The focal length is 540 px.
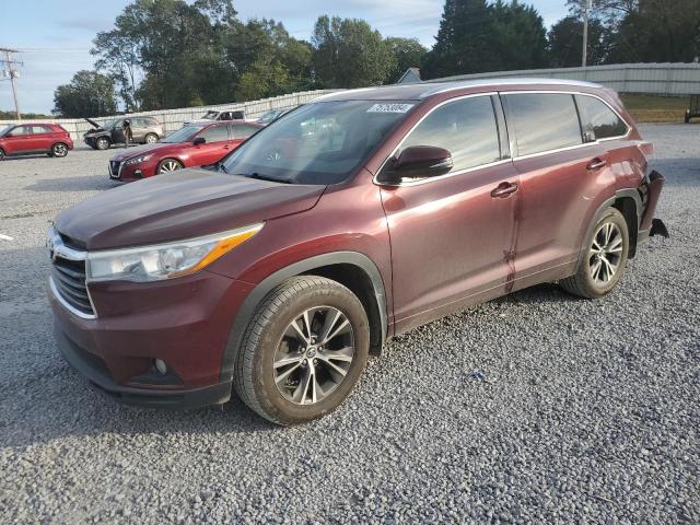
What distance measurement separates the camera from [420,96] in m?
3.57

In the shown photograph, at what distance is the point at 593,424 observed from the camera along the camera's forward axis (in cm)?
288

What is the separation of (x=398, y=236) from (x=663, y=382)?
183cm

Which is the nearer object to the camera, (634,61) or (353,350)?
(353,350)

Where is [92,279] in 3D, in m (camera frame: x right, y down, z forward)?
(-1.23, 0.08, 2.60)

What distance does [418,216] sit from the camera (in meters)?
3.22

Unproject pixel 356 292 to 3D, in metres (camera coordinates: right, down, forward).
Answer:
(0.04, 0.18, 3.18)

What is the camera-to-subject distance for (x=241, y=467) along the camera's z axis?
8.64ft

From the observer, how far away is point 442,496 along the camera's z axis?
2.40m

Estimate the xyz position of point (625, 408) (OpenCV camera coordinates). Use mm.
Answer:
(1526, 810, 3021)

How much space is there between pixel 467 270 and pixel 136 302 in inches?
79.7

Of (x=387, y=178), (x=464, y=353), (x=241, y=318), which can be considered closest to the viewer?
(x=241, y=318)

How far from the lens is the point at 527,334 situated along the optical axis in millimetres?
3988

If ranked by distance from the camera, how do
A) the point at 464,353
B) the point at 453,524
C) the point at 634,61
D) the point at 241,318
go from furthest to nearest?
the point at 634,61 → the point at 464,353 → the point at 241,318 → the point at 453,524

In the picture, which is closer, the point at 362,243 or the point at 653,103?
the point at 362,243

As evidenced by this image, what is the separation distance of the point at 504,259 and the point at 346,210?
136 cm

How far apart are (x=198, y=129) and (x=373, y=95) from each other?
9793mm

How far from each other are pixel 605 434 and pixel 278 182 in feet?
7.47

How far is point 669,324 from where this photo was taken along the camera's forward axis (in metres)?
4.09

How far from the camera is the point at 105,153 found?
78.0 ft

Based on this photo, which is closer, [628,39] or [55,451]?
[55,451]

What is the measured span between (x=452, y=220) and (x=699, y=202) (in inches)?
270

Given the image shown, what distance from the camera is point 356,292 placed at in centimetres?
318
